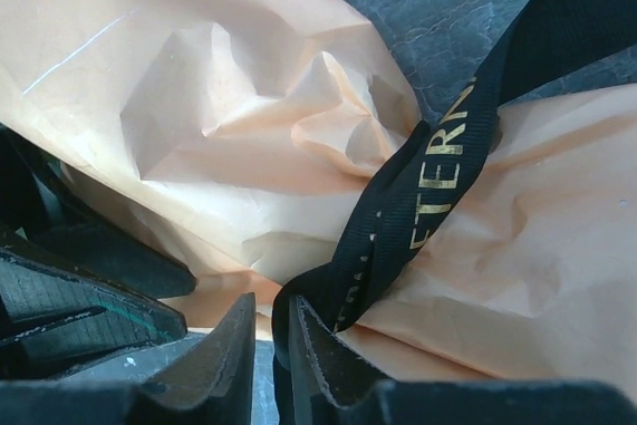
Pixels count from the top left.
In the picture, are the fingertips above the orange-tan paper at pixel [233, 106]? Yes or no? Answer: No.
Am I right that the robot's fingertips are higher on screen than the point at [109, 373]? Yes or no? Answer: Yes.
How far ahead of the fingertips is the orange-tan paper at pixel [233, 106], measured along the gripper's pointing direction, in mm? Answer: Approx. 41mm.
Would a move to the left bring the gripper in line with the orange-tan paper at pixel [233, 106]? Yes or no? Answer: yes
